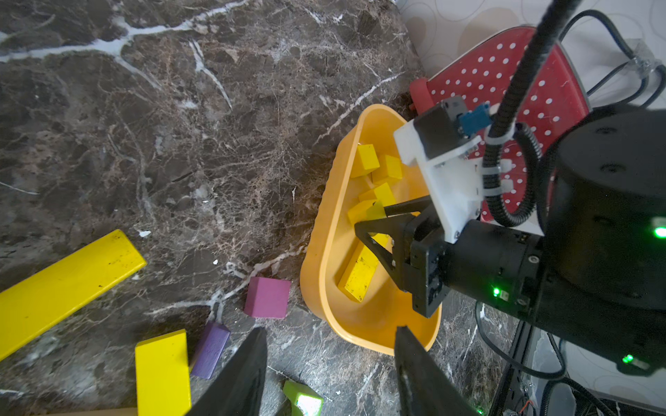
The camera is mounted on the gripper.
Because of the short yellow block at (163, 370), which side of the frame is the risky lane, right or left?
left

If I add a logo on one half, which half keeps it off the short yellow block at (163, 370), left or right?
right

